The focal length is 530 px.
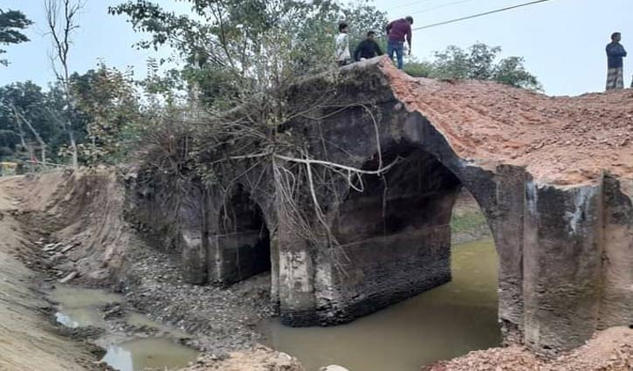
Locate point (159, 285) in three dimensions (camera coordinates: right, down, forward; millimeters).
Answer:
(-3684, 2353, 12352)

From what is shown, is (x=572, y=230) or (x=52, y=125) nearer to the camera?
(x=572, y=230)

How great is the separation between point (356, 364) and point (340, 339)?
110 cm

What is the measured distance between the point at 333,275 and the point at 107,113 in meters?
5.88

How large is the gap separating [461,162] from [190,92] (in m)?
5.90

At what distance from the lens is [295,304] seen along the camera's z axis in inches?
400

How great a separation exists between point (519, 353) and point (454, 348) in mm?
2461

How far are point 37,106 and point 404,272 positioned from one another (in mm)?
27134

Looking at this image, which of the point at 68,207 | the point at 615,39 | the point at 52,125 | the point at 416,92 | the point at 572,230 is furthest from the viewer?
the point at 52,125

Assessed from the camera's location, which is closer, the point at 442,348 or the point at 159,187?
the point at 442,348

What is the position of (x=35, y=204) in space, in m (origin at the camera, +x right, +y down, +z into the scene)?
(-9.82, 0.67, 18.41)

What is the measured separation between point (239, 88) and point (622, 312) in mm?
7164

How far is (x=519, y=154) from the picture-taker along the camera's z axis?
770 centimetres

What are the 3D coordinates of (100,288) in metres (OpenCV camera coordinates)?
(-5.43, 2.59, 13.26)

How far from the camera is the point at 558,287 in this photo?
21.2 feet

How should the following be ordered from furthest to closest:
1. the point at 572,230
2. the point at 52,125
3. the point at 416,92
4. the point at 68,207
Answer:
the point at 52,125 > the point at 68,207 > the point at 416,92 > the point at 572,230

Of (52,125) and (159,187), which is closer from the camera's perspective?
(159,187)

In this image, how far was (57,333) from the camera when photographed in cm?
962

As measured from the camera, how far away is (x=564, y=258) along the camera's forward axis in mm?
6406

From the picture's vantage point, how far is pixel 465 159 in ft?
26.0

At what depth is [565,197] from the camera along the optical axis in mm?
6387

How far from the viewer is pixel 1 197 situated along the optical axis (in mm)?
18953

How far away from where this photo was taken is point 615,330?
6.07m
